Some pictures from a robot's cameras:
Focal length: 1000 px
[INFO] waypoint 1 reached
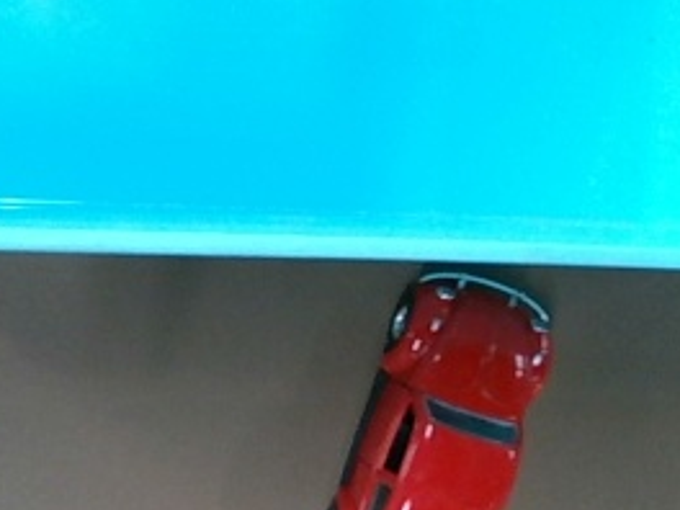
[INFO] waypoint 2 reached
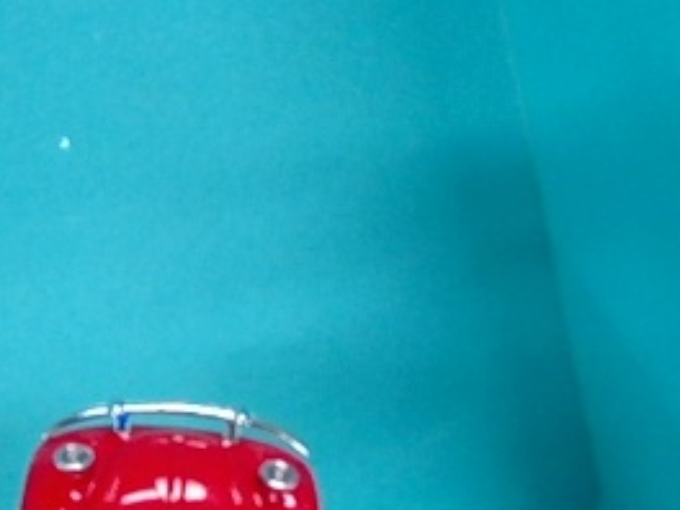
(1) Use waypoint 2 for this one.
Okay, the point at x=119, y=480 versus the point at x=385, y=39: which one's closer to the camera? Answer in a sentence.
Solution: Pretty sure it's the point at x=119, y=480.
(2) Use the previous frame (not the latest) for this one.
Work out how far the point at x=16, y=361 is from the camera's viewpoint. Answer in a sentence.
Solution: The camera is 25.8 cm from the point at x=16, y=361.
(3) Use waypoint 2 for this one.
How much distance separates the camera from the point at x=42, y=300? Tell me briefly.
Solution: Close to 21.1 cm.
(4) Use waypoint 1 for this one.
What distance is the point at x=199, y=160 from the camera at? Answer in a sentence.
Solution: The camera is 26.9 cm from the point at x=199, y=160.
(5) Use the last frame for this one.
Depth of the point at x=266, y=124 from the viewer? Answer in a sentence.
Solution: I'd estimate 21.9 cm.
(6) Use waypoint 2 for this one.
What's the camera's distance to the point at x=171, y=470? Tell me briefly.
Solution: Looks like 14.3 cm.
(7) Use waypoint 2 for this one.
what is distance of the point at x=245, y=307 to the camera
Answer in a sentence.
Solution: The camera is 22.7 cm from the point at x=245, y=307.
